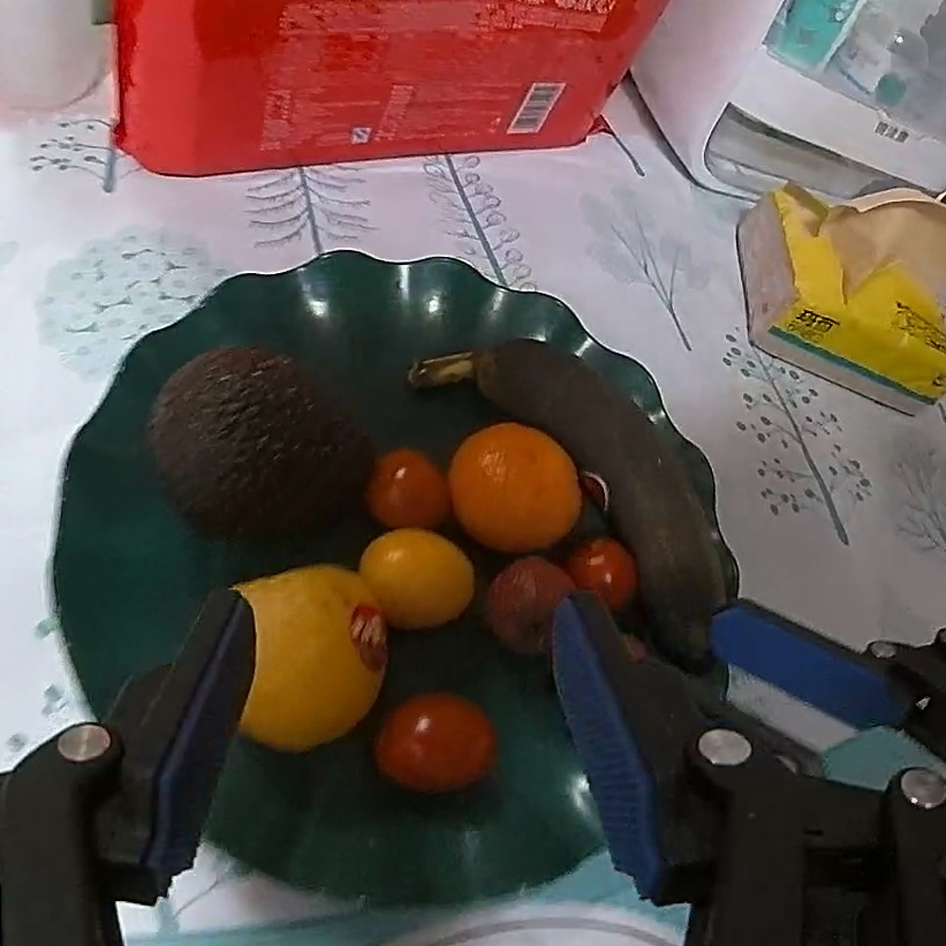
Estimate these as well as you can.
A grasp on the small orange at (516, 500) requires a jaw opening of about 43 mm.
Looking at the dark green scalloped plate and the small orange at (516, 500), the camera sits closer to the dark green scalloped plate.
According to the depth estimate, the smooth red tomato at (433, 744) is 189 mm from the camera.
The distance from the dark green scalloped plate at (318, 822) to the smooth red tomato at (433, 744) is 43 mm.
